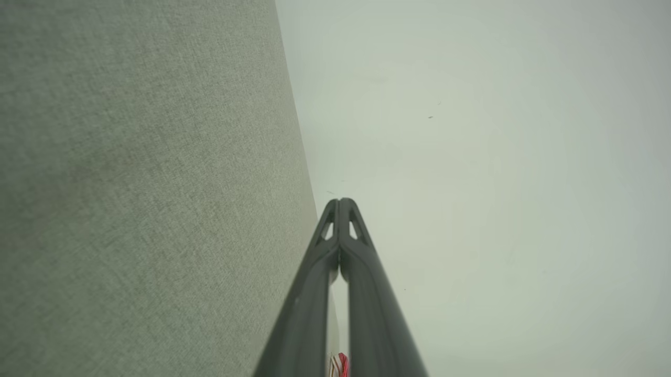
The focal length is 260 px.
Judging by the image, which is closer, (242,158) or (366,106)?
(242,158)

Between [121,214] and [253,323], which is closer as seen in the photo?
[121,214]

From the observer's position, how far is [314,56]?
490 millimetres

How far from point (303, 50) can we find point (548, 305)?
878 mm

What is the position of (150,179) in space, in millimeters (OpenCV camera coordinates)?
(-114, -12, 152)

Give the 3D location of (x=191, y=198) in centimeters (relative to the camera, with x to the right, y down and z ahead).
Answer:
(-10.6, -0.1, 18.4)

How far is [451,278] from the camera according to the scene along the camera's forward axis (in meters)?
0.721

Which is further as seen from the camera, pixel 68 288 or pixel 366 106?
pixel 366 106

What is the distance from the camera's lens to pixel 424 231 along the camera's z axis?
2.168 feet

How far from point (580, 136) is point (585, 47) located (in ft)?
0.540

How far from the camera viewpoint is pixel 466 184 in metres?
0.591

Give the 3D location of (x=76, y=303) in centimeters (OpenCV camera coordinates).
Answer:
(-12.2, 5.0, 11.2)

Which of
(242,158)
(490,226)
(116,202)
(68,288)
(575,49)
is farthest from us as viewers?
(490,226)

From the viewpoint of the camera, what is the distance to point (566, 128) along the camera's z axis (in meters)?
0.490

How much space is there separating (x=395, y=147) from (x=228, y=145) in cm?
41.6

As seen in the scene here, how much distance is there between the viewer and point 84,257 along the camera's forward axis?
4.56 inches

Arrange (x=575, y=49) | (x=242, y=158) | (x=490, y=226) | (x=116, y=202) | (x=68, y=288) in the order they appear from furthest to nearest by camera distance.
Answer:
(x=490, y=226)
(x=575, y=49)
(x=242, y=158)
(x=116, y=202)
(x=68, y=288)

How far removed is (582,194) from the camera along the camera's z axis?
532 mm

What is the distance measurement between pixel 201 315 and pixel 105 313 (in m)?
0.071

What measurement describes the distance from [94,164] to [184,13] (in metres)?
0.138

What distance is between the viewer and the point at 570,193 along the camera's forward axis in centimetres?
53.9

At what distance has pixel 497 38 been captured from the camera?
45.3 cm

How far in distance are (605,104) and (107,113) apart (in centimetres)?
71.3
